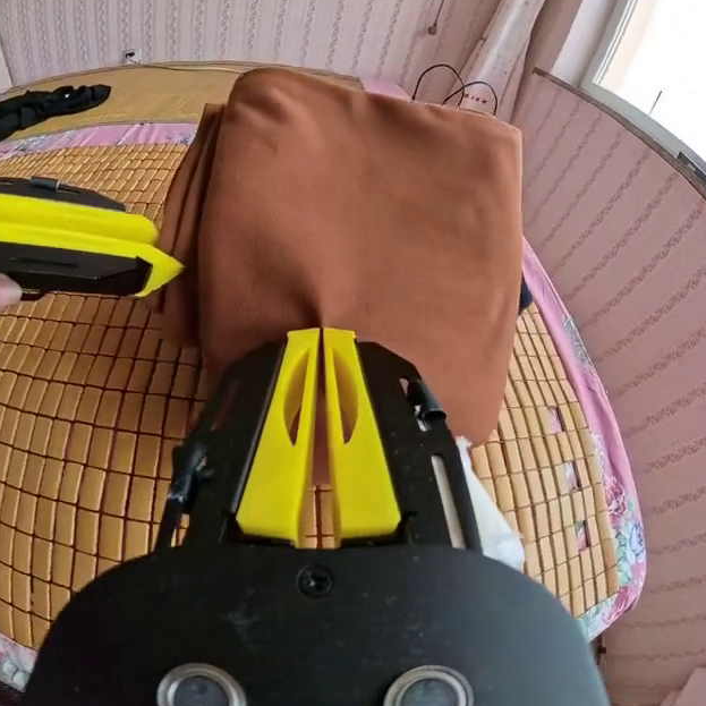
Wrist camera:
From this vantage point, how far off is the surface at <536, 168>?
About 108.4 centimetres
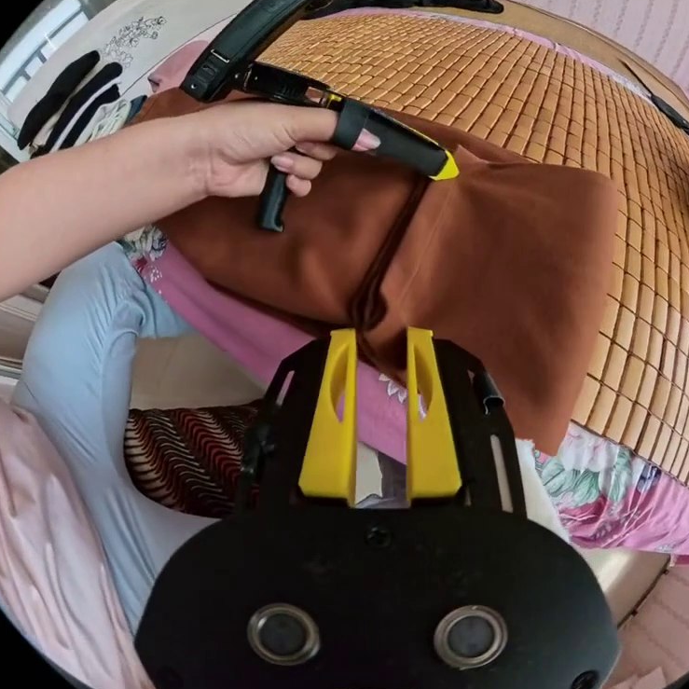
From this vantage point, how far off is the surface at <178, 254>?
About 28.0 centimetres
